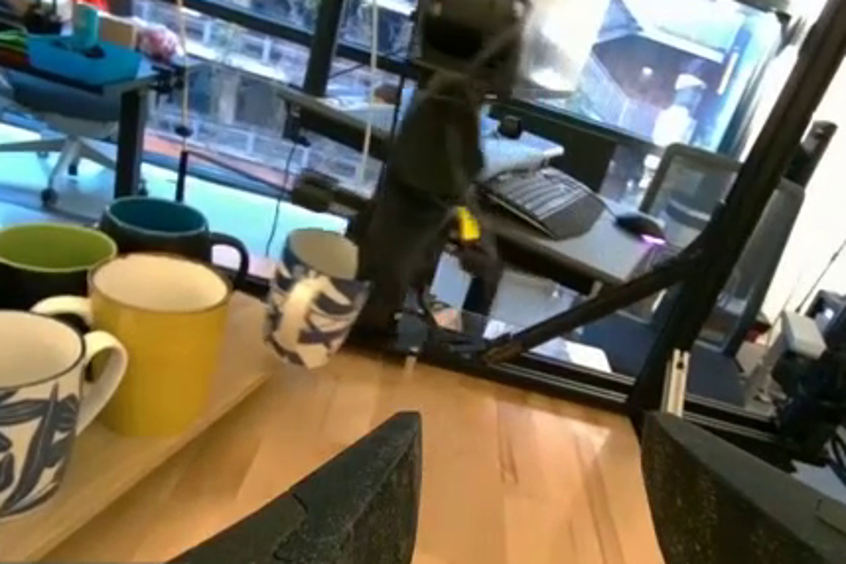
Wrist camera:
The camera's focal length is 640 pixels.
Say how far the tool tip is from the white blue-leaf mug @ (16, 353).
a: 182 millimeters b: 393 millimeters
b: 393 millimeters
How far are the pincers' tips from the yellow mug @ (156, 300)?
a: 241 millimeters b: 736 millimeters c: 422 millimeters d: 138 millimeters
c: 422 millimeters
How far must you still advance to be level with the handle @ (99, 340)?
a: 177 millimeters b: 830 millimeters c: 496 millimeters d: 297 millimeters
d: 297 millimeters
How far ahead of the fingertips, along the gripper's axis, is the blue mug @ (318, 294)?
a: 823 millimeters b: 99 millimeters c: 200 millimeters d: 406 millimeters
d: 406 millimeters
